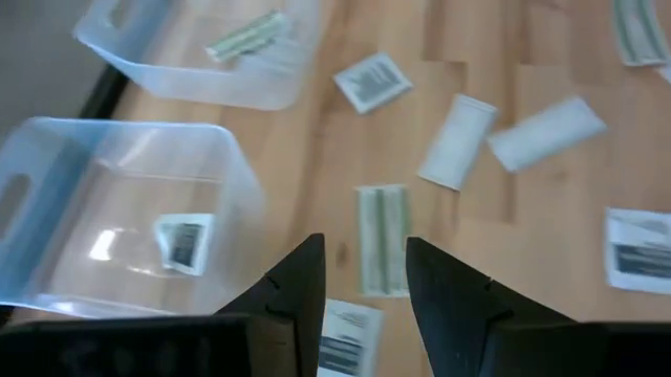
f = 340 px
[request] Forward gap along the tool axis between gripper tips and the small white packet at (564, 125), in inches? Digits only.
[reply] 7.3
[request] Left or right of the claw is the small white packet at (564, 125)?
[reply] right
